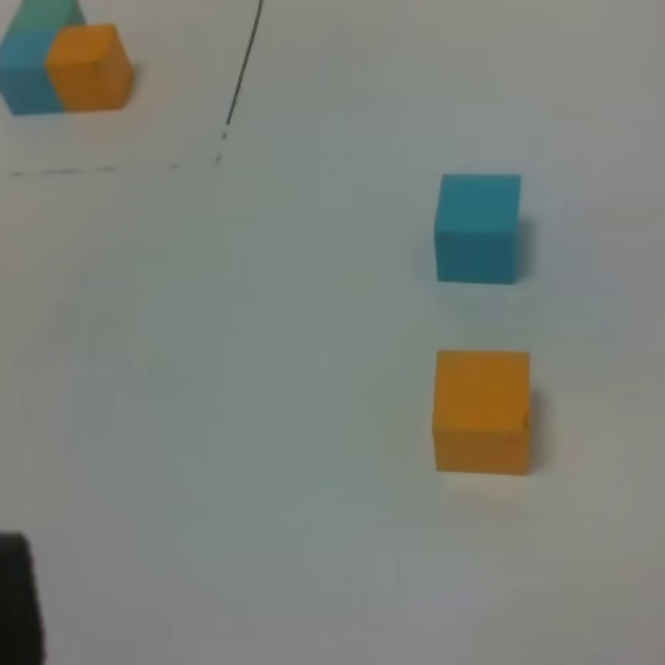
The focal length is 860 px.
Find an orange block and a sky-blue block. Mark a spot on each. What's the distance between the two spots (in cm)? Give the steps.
Orange block: pixel (482, 386), depth: about 35.9 cm
Sky-blue block: pixel (476, 232), depth: about 40.8 cm
Difference in the image plane: about 7.1 cm
Depth difference = 40.8 - 35.9 = 4.9 cm
Straight-line distance = sqrt(difference in the image plane^2 + depth difference^2) = sqrt(7.1^2 + 4.9^2) = 8.6 cm
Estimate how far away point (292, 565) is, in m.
0.359
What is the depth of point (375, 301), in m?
0.436
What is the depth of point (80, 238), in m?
0.493
